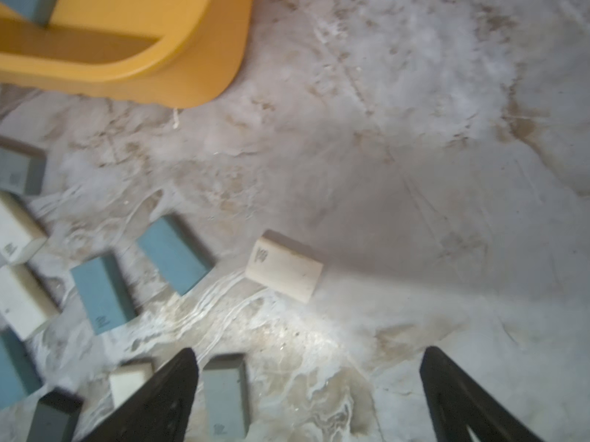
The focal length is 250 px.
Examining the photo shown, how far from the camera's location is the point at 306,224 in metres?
0.159

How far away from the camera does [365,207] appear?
154 mm

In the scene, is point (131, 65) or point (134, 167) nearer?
point (131, 65)

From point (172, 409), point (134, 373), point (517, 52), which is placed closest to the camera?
point (172, 409)

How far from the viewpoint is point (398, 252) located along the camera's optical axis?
153mm

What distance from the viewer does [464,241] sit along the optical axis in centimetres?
14.8

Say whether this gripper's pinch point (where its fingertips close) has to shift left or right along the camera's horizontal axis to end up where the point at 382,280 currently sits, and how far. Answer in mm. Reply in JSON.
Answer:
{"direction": "right", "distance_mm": 49}

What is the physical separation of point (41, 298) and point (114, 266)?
0.180 ft

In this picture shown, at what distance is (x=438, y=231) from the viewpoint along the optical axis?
0.489ft

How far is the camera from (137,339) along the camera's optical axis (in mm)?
178

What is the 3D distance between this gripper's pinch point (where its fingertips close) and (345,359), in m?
0.079

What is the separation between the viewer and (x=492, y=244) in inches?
5.73

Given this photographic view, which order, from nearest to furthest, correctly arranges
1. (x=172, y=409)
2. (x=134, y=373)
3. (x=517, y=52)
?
(x=172, y=409) < (x=517, y=52) < (x=134, y=373)

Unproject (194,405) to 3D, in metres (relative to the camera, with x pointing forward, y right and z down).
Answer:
(0.175, -0.068, 0.118)

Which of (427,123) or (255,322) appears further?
(255,322)

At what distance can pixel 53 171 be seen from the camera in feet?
0.584

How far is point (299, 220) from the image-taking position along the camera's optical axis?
159 millimetres

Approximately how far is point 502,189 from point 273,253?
0.144 metres

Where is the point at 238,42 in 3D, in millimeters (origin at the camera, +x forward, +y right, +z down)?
(137, -30, -90)

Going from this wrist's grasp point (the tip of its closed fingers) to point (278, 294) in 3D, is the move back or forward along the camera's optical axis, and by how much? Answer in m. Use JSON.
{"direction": "forward", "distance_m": 0.069}

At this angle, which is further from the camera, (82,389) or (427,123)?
(82,389)

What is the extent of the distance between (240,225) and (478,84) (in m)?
0.167

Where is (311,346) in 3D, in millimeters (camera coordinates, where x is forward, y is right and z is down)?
(163, 11, 77)

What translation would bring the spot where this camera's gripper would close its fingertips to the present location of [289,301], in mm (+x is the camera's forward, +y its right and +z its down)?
(68, -10, -1)

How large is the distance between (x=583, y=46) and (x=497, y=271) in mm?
132

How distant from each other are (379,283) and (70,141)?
0.222 m

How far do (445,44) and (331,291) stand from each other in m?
0.157
